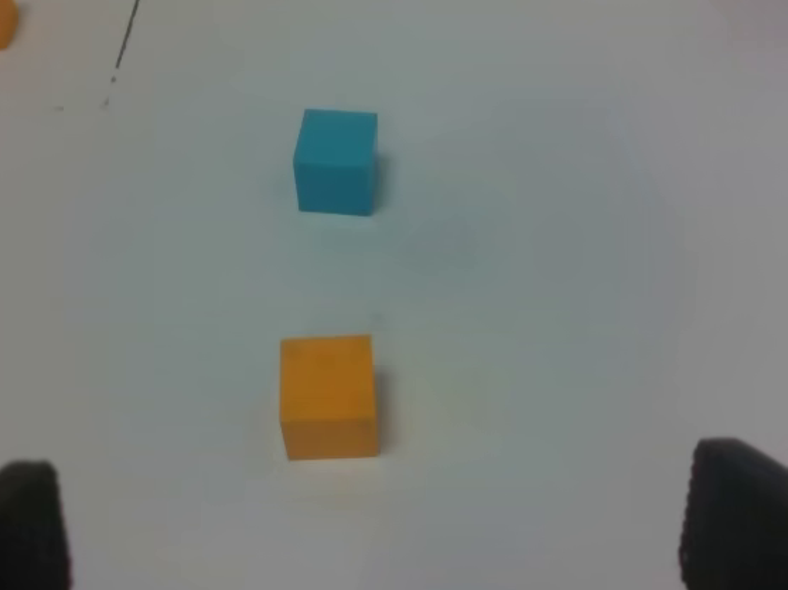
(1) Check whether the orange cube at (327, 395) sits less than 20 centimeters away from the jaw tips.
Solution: Nope
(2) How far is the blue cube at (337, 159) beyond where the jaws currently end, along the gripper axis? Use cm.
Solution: 33.6 centimeters.
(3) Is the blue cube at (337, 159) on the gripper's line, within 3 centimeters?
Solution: Nope
